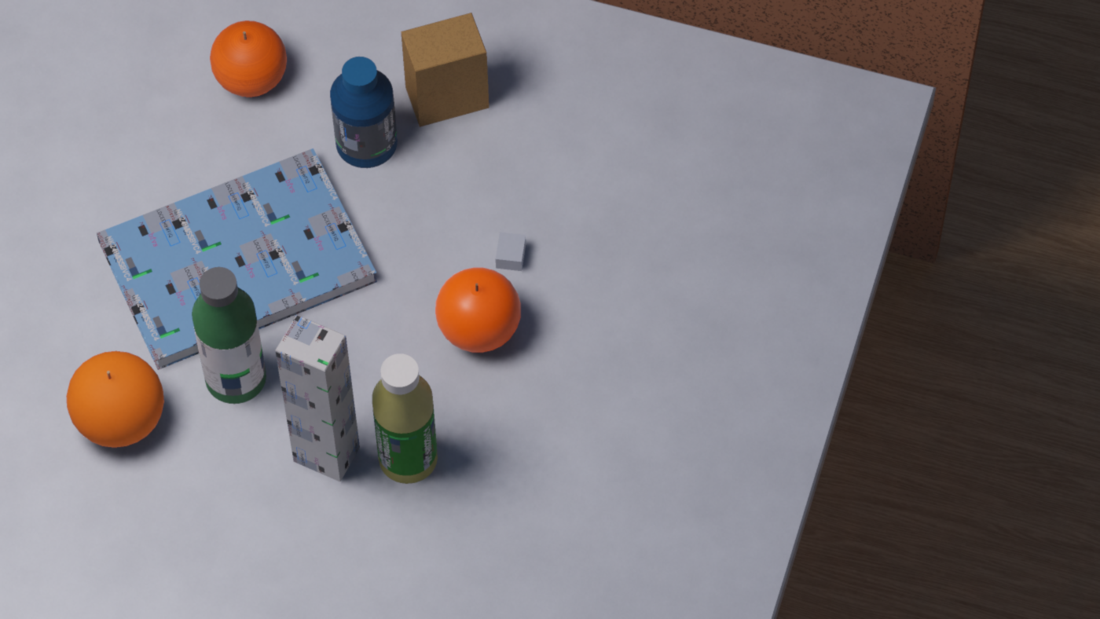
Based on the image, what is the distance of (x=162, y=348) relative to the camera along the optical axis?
111.48 inches

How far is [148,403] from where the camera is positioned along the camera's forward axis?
2761mm

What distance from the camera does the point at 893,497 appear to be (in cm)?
345.9

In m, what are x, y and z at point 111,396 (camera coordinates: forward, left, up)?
(2.747, 0.358, -0.071)

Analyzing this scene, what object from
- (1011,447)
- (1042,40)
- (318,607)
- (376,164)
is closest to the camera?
(318,607)

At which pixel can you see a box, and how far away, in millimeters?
(445, 69), 2892 millimeters

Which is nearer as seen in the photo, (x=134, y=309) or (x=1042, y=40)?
(x=134, y=309)

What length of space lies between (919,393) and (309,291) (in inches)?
35.17

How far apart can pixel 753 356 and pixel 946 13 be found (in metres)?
0.523

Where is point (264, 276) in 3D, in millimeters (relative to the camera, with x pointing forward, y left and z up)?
(2865, 244, 29)

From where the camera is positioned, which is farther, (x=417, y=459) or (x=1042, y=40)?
(x=1042, y=40)

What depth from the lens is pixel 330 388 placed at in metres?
2.651

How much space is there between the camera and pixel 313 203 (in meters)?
2.900

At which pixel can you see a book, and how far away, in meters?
(244, 234), 2.886 meters

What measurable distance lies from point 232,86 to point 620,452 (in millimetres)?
481

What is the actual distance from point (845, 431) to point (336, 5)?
0.798m

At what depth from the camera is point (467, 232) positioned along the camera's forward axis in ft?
9.529

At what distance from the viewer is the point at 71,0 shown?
302.7 centimetres

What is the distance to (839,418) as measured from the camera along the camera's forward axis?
3.505 metres
